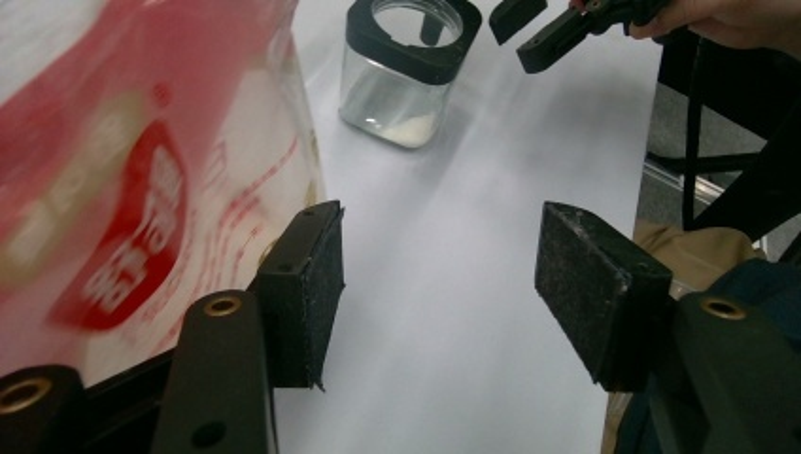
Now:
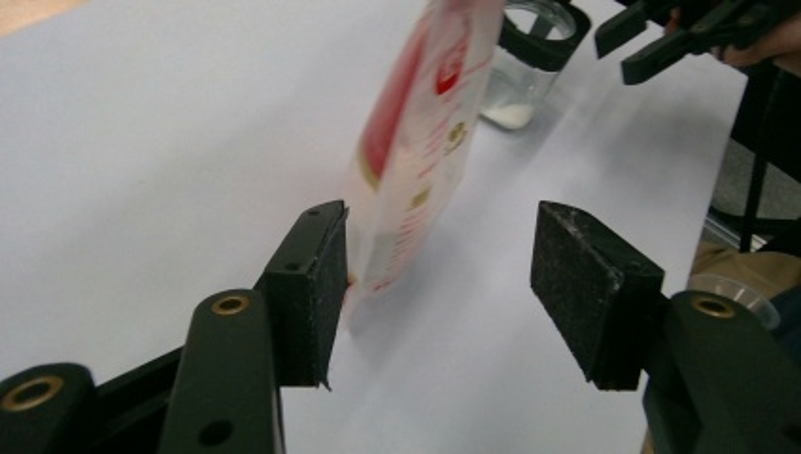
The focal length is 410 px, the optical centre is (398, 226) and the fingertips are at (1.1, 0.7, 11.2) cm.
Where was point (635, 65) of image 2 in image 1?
[533, 52]
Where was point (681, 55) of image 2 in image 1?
[581, 36]
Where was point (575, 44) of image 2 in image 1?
[465, 44]
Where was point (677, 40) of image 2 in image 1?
[574, 20]
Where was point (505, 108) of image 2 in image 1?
[404, 124]
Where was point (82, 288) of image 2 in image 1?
out of view
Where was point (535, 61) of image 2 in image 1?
[421, 76]
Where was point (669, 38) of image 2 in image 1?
[566, 18]
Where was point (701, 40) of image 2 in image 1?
[599, 18]
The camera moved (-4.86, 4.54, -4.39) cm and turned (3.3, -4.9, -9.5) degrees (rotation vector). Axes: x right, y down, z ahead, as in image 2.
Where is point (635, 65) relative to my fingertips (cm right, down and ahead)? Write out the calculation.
Match in image 1: (533, 52)
Lens distortion: small
Without the rotation = (533, 52) rotated by (-3.3, 4.9, 9.5) degrees = (595, 101)
Disparity in x = 595 − 635 = -40 px
Pixels from centre = 595 − 398 = 197 px
Depth = (focal length × move right − pixels from centre × move ahead) / disparity = (410 × (-4.86) − 197 × (-4.39)) / (-40) = (-1992.6 − (-864.83)) / (-40) = -1127.77 / (-40) = 28.2 cm
Right of the camera ≈ 16.5 cm
Down from the camera ≈ -11.2 cm
From the fingertips = (right, down, depth) − fingertips = (16.5, -11.2, 28.2) − (1.1, 0.7, 11.2) = (15.4, -11.9, 17.0) cm
Between the fingers? no
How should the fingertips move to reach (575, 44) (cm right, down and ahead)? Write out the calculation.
Match in image 1: (465, 44)
Lens distortion: small
Without the rotation = (465, 44) rotated by (-3.3, 4.9, 9.5) degrees = (527, 84)
Disparity in x = 527 − 575 = -48 px
Pixels from centre = 527 − 398 = 129 px
Depth = (focal length × move right − pixels from centre × move ahead) / disparity = (410 × (-4.86) − 129 × (-4.39)) / (-48) = (-1992.6 − (-566.31)) / (-48) = -1426.29 / (-48) = 29.7 cm
Right of the camera = (x − centre x) × depth / focal length = (575 − 398) × 29.7 / 410 = 12.8 cm
Down from the camera = (y − centre y) × depth / focal length = (44 − 226) × 29.7 / 410 = -13.2 cm
From the fingertips = (right, down, depth) − fingertips = (12.8, -13.2, 29.7) − (1.1, 0.7, 11.2) = (11.7, -13.9, 18.5) cm
Between the fingers? no
